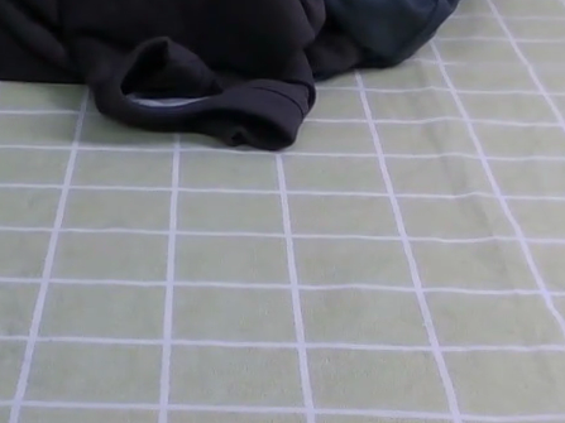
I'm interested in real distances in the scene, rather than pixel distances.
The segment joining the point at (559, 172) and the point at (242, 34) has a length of 16 cm.
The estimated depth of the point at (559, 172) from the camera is 52 cm.
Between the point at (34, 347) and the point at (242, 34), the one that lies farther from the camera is the point at (242, 34).
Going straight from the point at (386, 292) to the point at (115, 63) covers 20 cm.
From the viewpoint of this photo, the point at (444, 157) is 53 cm away.
